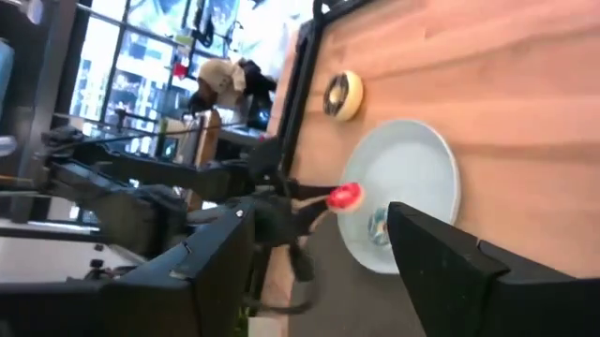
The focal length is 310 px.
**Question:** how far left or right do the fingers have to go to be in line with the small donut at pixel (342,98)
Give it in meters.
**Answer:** right by 0.058

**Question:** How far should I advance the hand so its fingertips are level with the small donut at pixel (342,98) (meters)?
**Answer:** 0.391

